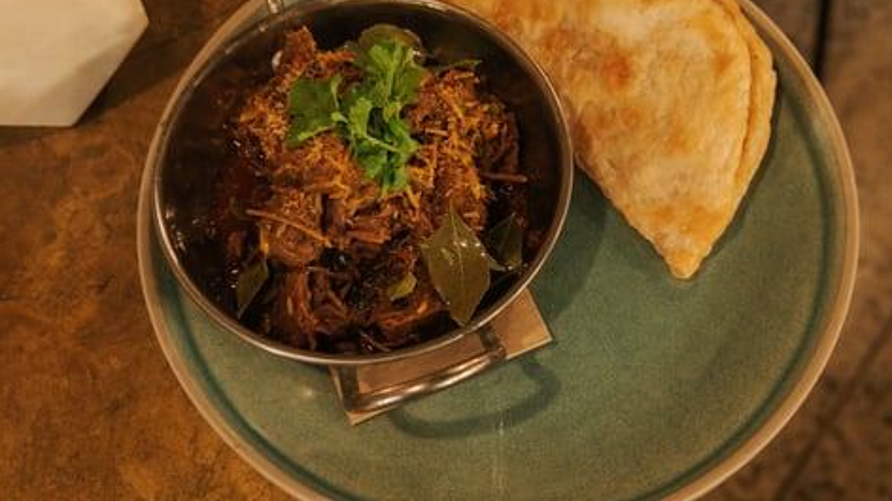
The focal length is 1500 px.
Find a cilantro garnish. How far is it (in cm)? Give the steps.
Pixel: (365, 104)
Edges: (354, 157), (394, 27)
Span in pixels = √((394 - 354)² + (157 - 27)²) = 136 px
Actual span ≈ 4.8 cm
Distance from the camera = focal length × actual span / span in pixels = 1500 × 4.8 / 136 = 52.9 cm
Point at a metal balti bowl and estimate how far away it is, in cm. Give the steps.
Pixel: (331, 29)
Edges: (154, 161), (558, 112)
Span in pixels = √((558 - 154)² + (161 - 112)²) = 407 px
Actual span ≈ 14.9 cm
Distance from the camera = focal length × actual span / span in pixels = 1500 × 14.9 / 407 = 54.9 cm
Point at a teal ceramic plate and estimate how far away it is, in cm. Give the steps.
Pixel: (598, 375)
Edges: (223, 437), (853, 273)
Span in pixels = √((853 - 223)² + (437 - 273)²) = 651 px
Actual span ≈ 23.5 cm
Distance from the camera = focal length × actual span / span in pixels = 1500 × 23.5 / 651 = 54.1 cm
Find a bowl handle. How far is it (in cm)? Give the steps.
Pixel: (420, 380)
Edges: (343, 401), (505, 350)
Span in pixels = √((505 - 343)² + (401 - 350)²) = 170 px
Actual span ≈ 5.9 cm
Distance from the camera = focal length × actual span / span in pixels = 1500 × 5.9 / 170 = 52.1 cm
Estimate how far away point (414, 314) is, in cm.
53.0
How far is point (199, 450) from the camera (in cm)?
55.2
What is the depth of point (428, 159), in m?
0.535
